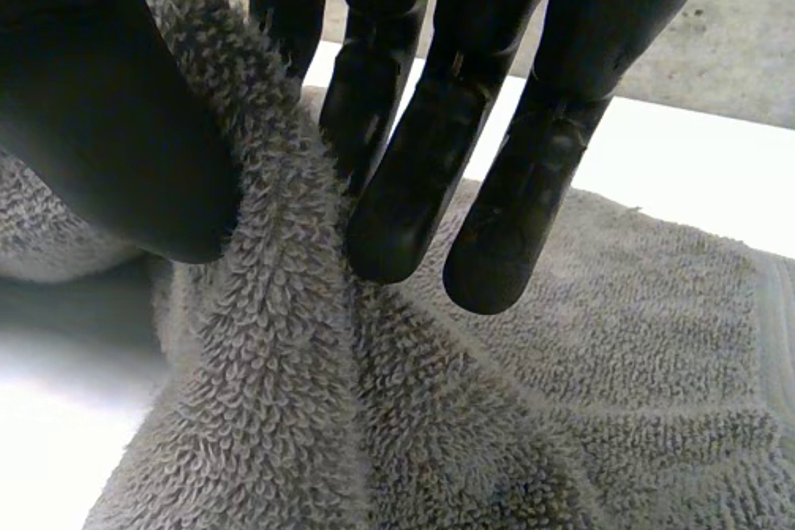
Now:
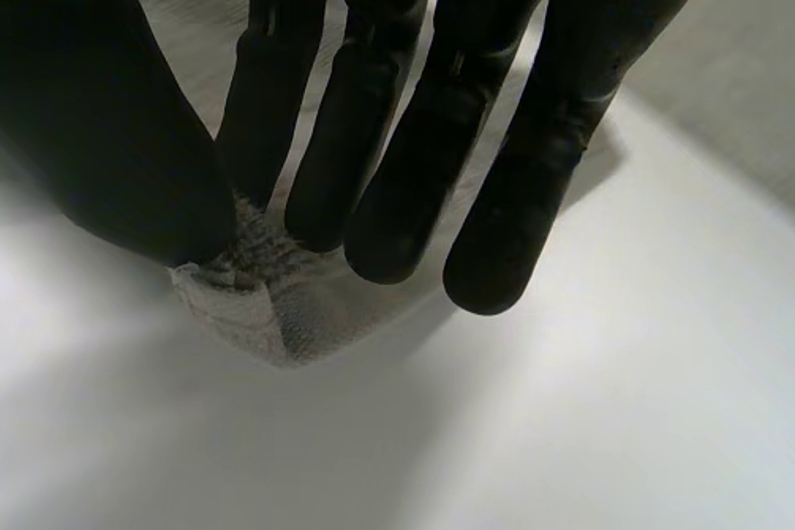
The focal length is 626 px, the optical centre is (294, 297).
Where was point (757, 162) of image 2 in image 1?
out of view
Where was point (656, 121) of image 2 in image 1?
[764, 126]
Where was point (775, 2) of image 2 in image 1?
out of view
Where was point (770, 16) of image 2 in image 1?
out of view
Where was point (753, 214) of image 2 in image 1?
out of view
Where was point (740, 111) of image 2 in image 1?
out of view
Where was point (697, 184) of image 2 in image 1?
out of view
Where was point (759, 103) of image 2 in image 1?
out of view
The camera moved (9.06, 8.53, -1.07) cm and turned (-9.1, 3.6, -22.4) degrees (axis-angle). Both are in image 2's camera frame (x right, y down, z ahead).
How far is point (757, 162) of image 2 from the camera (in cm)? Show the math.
In image 1: out of view, so can't triangulate
Estimated depth ≈ 51.2 cm
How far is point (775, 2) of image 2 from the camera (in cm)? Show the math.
In image 1: out of view, so can't triangulate
Estimated depth ≈ 47.3 cm
